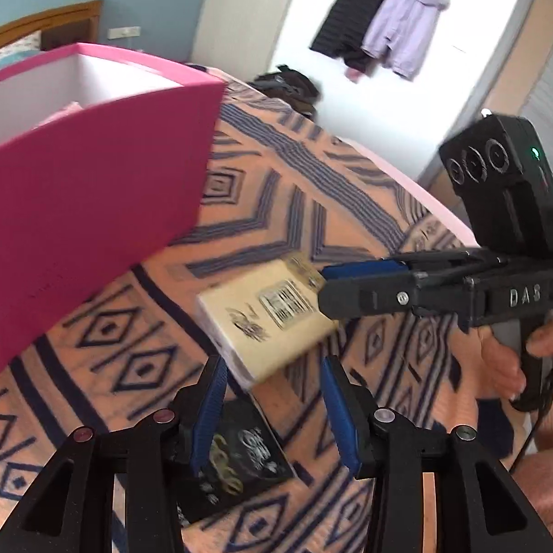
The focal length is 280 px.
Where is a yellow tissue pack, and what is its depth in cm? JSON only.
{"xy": [263, 316], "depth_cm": 13.7}
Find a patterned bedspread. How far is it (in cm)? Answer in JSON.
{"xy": [318, 189], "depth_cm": 26.3}
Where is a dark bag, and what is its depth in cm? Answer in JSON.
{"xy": [285, 84], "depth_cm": 116.6}
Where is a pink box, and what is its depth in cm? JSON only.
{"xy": [44, 253], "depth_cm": 9.0}
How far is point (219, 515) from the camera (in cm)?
9.7
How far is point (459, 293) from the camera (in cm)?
9.4
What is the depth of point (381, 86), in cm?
104.6
